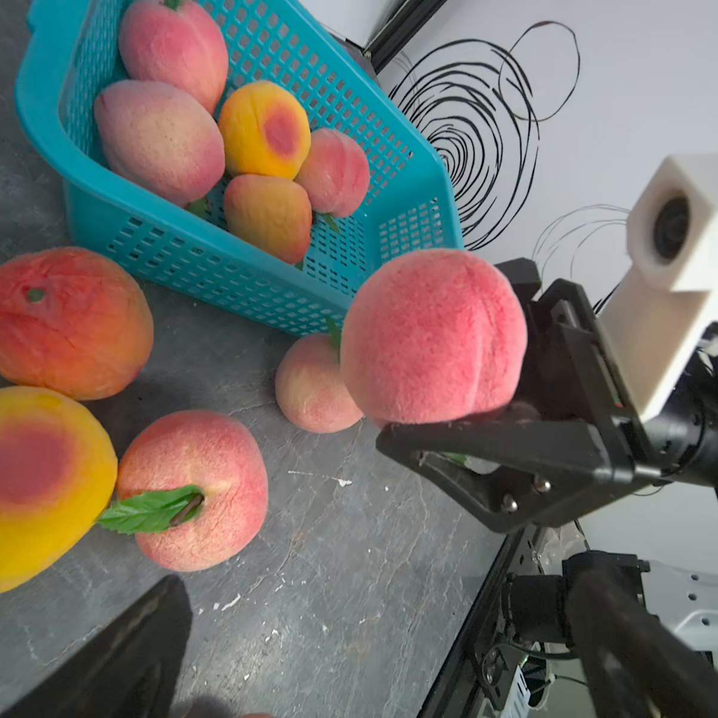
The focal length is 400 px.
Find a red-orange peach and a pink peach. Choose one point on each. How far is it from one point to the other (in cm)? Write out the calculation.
Red-orange peach: at (61, 318), depth ≈ 17.8 cm
Pink peach: at (436, 322), depth ≈ 13.5 cm
Offset across the image ≈ 16.0 cm
Depth offset = 17.8 − 13.5 = 4.3 cm
Straight-line distance = √(offset across the image² + depth offset²) = √(16.0² + 4.3²) = 16.6 cm
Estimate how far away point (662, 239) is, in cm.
12.9
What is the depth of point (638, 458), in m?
0.151
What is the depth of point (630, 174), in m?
0.571
